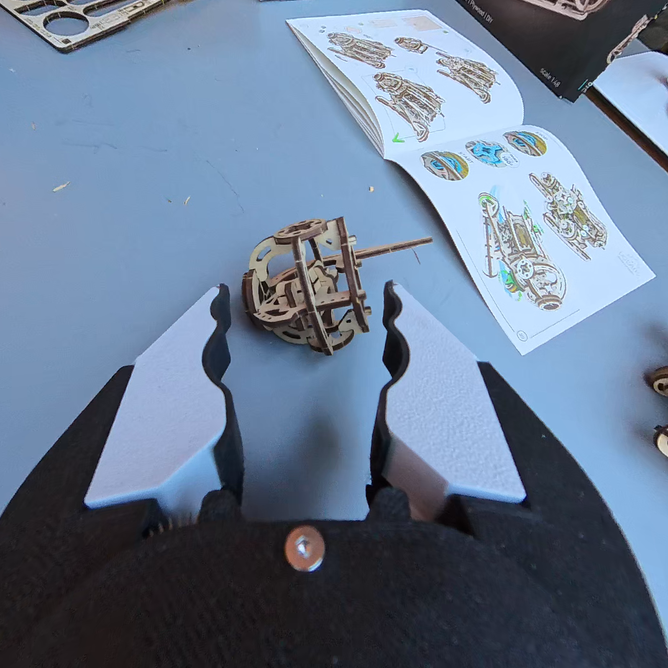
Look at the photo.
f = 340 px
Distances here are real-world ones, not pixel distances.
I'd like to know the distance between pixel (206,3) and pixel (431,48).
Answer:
The Euclidean distance from pixel (206,3) to pixel (431,48) measures 0.180m.
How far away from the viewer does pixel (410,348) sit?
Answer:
The z-distance from the camera to pixel (410,348) is 0.098m.
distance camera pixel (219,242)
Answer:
From the viewpoint of this photo, pixel (219,242) is 0.171m away.
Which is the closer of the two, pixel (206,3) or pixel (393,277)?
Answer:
Between pixel (206,3) and pixel (393,277), the one closer to the camera is pixel (393,277).
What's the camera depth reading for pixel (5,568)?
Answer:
The estimated depth of pixel (5,568) from the camera is 0.050m.
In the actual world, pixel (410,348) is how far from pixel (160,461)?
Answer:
Measured in 3D, the distance from pixel (410,348) to pixel (160,461) is 0.068m.
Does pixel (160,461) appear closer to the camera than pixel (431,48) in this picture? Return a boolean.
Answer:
True
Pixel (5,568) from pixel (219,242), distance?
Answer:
The direct distance between pixel (5,568) and pixel (219,242) works out to 0.148m.
